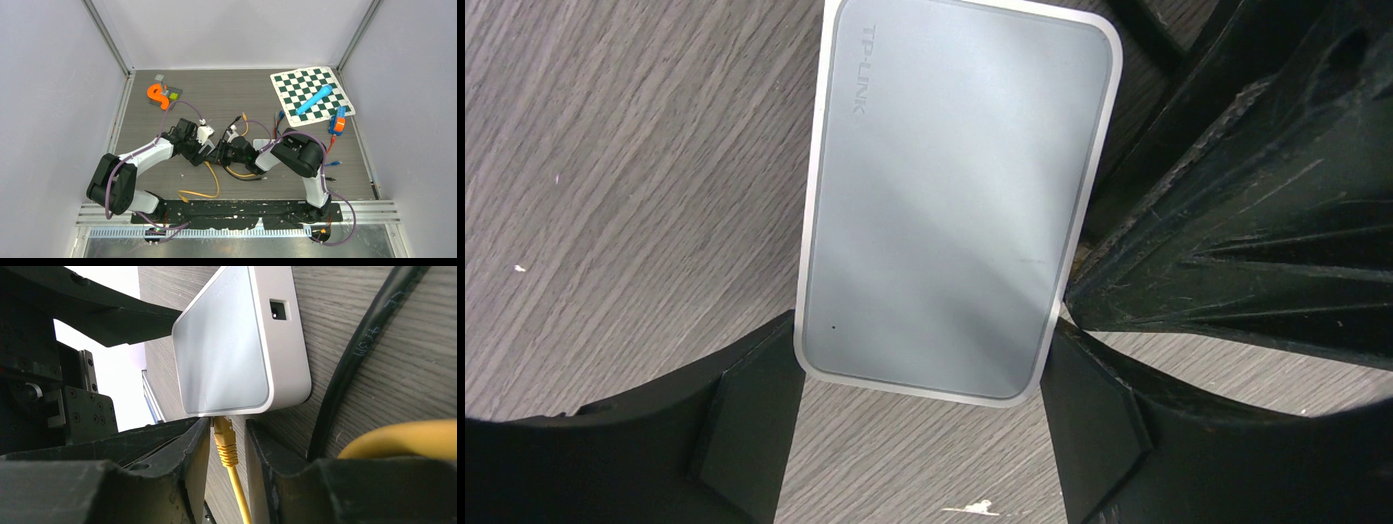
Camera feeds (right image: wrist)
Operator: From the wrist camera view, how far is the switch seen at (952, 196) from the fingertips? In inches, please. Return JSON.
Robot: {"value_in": 1.9}
